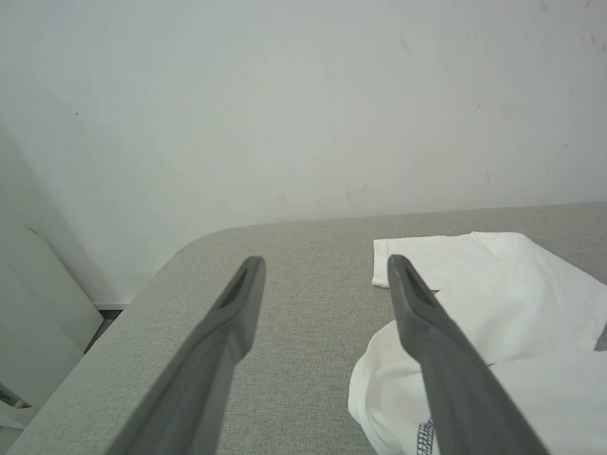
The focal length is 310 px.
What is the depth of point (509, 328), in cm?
24.4
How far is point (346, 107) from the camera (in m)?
0.55
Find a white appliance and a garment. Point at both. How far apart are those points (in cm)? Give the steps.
White appliance: at (18, 318), depth ≈ 67.3 cm
Garment: at (529, 307), depth ≈ 24.8 cm
Offset across the image ≈ 89.9 cm
Depth offset = 67.3 - 24.8 = 42.5 cm
Total distance = √(offset across the image² + depth offset²) = √(89.9² + 42.5²) = 99.4 cm
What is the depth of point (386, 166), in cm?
59.7
